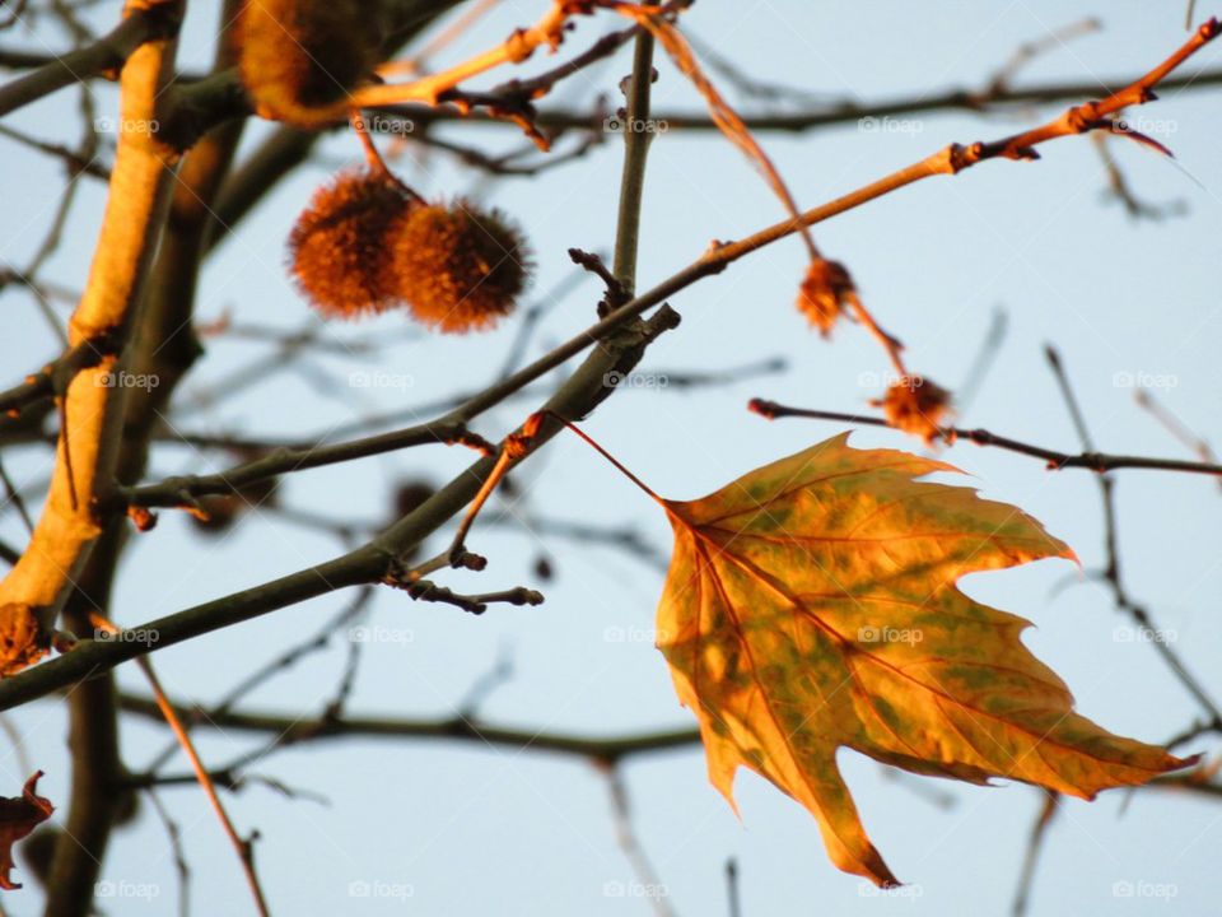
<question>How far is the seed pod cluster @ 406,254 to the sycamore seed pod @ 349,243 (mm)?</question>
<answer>~15 millimetres.</answer>
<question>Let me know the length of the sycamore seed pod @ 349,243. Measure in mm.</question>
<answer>~32 millimetres.</answer>
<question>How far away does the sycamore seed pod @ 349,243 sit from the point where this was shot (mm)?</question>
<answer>~388 millimetres.</answer>
